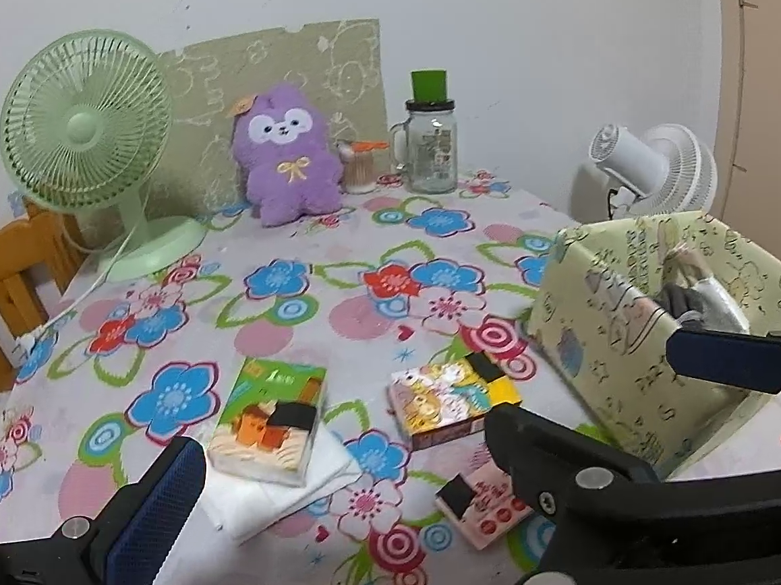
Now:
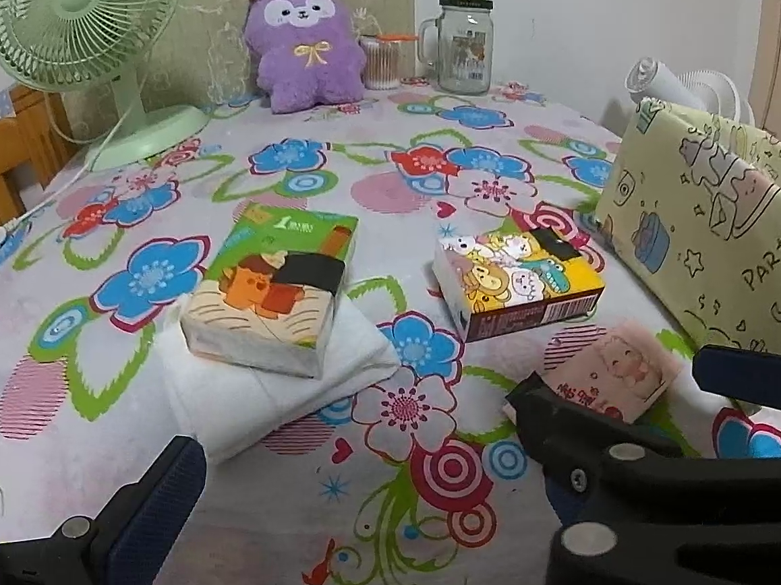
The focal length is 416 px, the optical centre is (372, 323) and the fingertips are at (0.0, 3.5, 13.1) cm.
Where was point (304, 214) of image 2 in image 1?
[287, 366]
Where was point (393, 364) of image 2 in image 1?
[357, 473]
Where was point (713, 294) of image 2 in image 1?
[616, 396]
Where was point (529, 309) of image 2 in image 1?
[458, 425]
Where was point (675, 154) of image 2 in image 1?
[582, 283]
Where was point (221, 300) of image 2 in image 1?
[233, 440]
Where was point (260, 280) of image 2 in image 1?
[259, 424]
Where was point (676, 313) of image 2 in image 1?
[593, 408]
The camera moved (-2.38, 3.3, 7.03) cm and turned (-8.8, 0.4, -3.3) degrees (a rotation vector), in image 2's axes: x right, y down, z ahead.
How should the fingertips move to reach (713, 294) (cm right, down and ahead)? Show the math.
Same point in image 1: (616, 396)
Lens distortion: too large to triangulate
Depth by eye ≈ 15.3 cm
Right of the camera ≈ 16.7 cm
Down from the camera ≈ -1.4 cm
From the fingertips = (right, down, depth) - fingertips = (16.7, -1.4, 15.3) - (0.0, 3.5, 13.1) = (16.7, -4.9, 2.2) cm
Would the fingertips close on that exact spot? no
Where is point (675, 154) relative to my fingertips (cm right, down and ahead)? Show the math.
Same point in image 1: (582, 283)
Lens distortion: too large to triangulate
Depth by eye ≈ 15.6 cm
Right of the camera ≈ 15.3 cm
Down from the camera ≈ -8.6 cm
From the fingertips = (right, down, depth) - fingertips = (15.3, -8.6, 15.6) - (0.0, 3.5, 13.1) = (15.3, -12.1, 2.5) cm
Would the fingertips close on that exact spot? no
